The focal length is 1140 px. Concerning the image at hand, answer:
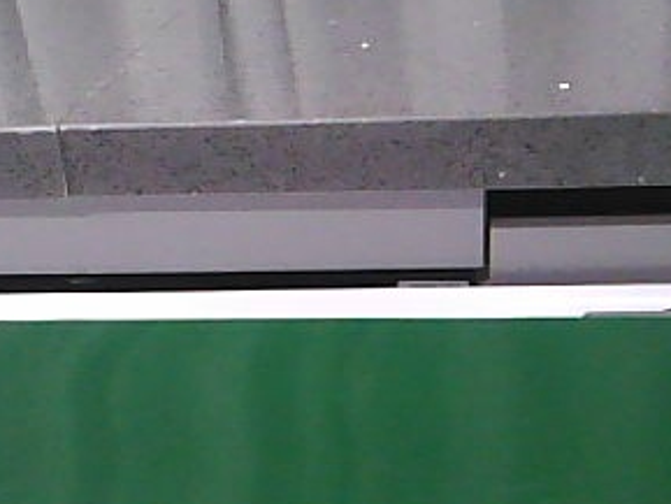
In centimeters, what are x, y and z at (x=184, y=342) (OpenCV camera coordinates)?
(-5.6, 3.4, 42.1)

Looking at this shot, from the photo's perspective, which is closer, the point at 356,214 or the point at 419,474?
the point at 419,474

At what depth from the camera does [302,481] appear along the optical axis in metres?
0.336

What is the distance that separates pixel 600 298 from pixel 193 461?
0.310 m

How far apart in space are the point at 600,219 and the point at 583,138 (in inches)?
2.23

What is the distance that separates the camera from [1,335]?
1.426 ft

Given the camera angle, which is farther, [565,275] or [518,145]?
[565,275]

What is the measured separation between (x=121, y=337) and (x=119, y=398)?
0.150 feet

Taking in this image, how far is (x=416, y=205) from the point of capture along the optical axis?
23.83 inches

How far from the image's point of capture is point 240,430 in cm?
36.4

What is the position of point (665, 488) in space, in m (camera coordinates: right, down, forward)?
(0.093, 0.067, 0.322)

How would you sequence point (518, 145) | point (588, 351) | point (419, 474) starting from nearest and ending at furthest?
point (419, 474) < point (588, 351) < point (518, 145)

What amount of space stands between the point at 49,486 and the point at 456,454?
0.123 m

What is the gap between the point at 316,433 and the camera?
36.0 centimetres

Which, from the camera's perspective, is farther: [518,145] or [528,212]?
[528,212]

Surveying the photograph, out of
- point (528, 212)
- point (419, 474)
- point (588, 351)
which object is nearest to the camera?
point (419, 474)

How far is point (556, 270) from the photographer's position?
0.619m

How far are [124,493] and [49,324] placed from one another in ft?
0.413

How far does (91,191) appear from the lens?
60.7cm

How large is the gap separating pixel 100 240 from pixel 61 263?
1.17 inches

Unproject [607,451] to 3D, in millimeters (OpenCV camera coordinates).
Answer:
(81, 60, 342)

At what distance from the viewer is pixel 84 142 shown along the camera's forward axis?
596 millimetres

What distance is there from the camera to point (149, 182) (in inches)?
23.69
